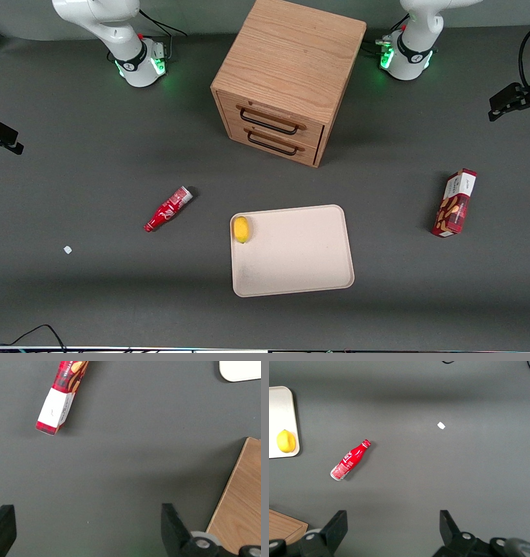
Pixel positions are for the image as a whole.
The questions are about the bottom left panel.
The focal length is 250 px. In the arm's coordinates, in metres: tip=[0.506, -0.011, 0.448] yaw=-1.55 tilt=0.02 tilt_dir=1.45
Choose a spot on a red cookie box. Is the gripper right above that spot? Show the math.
Red cookie box: at (66, 380)
Going straight down, the gripper lands at: (101, 417)
Error right in the picture ~ -0.064 m
Error up in the picture ~ 0.085 m
Picture right, in the arm's axes = (cos(yaw), sin(yaw)) = (cos(-1.55), sin(-1.55)) = (0.021, -1.000)
Picture up, in the arm's axes = (-sin(yaw), cos(yaw)) = (1.000, 0.021)
Move = error right * picture right + error up * picture up = -0.064 * (0.021, -1.000) + 0.085 * (1.000, 0.021) = (0.084, 0.066) m
Goal = tip + move = (0.506, -0.011) + (0.084, 0.066) = (0.590, 0.055) m
Distance to move = sqrt(0.084**2 + 0.066**2) = 0.107 m
Lined up (within 0.02 m)? 0.107 >= 0.02, so no
